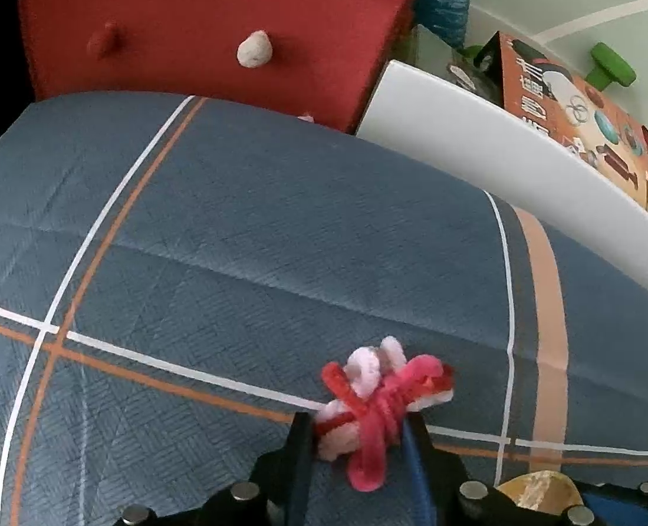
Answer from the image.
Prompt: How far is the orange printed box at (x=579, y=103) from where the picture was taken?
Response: 29.2 cm.

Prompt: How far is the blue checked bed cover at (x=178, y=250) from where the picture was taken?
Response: 14.4 cm.

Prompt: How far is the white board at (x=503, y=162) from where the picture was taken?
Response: 23.8 cm.

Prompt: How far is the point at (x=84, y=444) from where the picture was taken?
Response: 9.6 cm.

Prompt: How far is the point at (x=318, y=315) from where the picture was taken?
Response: 14.5 cm.

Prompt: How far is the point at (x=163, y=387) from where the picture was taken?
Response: 11.5 cm.

